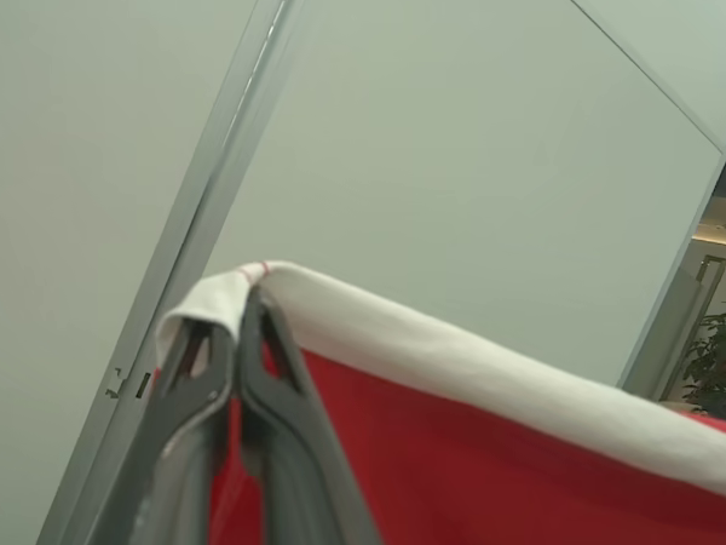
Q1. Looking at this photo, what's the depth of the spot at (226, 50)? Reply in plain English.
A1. Along the camera's viewing axis, the spot at (226, 50) is 0.489 metres out.

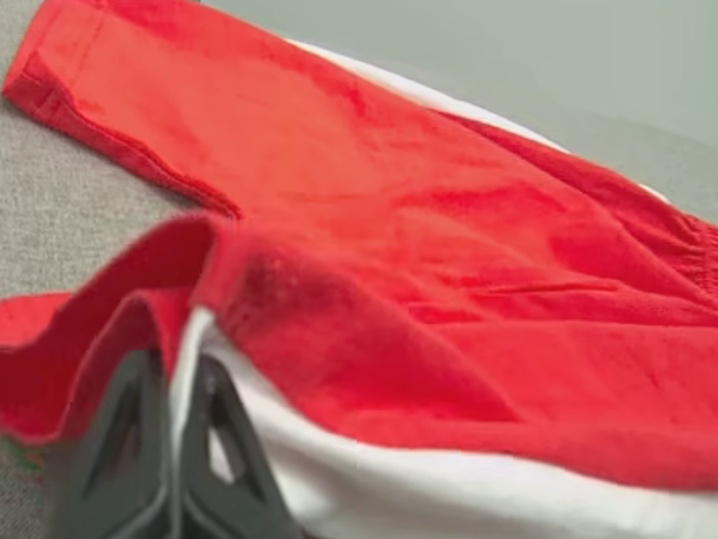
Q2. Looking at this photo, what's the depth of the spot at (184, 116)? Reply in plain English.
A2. Along the camera's viewing axis, the spot at (184, 116) is 0.273 metres out.

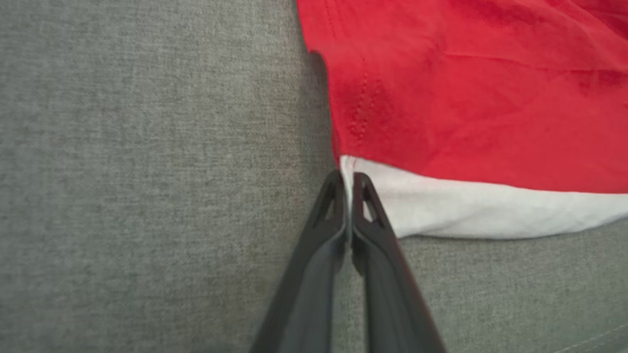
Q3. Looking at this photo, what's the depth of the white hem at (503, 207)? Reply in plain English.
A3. Along the camera's viewing axis, the white hem at (503, 207) is 0.126 metres out.

